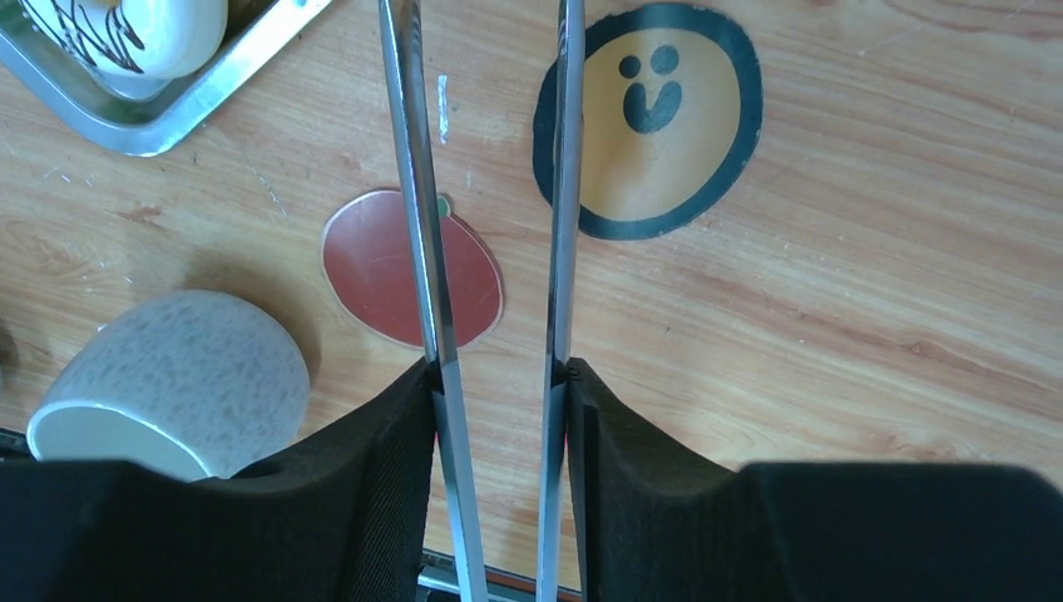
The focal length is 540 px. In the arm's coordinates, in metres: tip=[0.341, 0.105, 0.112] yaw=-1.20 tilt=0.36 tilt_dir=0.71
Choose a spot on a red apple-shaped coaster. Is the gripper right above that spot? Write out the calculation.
Red apple-shaped coaster: pixel (401, 270)
Going straight down, the gripper lands at: (541, 229)
Gap right in the picture ≈ -0.065 m
Gap up in the picture ≈ -0.024 m
Picture right, in the arm's axes = (cos(yaw), sin(yaw)) = (cos(-1.20), sin(-1.20)) = (0.362, -0.932)
Picture up, in the arm's axes = (-sin(yaw), cos(yaw)) = (0.932, 0.362)
Move = gap right × picture right + gap up × picture up = -0.065 × (0.362, -0.932) + (-0.024) × (0.932, 0.362) = (-0.046, 0.052) m
New position = tip + move = (0.341, 0.105) + (-0.046, 0.052) = (0.295, 0.157) m
Distance to move = √((-0.046)² + 0.052²) = 0.069 m
Lined up (within 0.02 m)? 0.069 ≥ 0.02, so no
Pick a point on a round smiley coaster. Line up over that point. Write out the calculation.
Round smiley coaster: pixel (652, 119)
Going straight down, the gripper lands at: (541, 229)
Gap right in the picture ≈ 0.041 m
Gap up in the picture ≈ 0.047 m
Picture right, in the arm's axes = (cos(yaw), sin(yaw)) = (cos(-1.20), sin(-1.20)) = (0.362, -0.932)
Picture up, in the arm's axes = (-sin(yaw), cos(yaw)) = (0.932, 0.362)
Move = gap right × picture right + gap up × picture up = 0.041 × (0.362, -0.932) + 0.047 × (0.932, 0.362) = (0.059, -0.021) m
New position = tip + move = (0.341, 0.105) + (0.059, -0.021) = (0.400, 0.084) m
Distance to move = √(0.059² + (-0.021)²) = 0.063 m
Lined up already (within 0.02 m)? 0.063 ≥ 0.02, so no
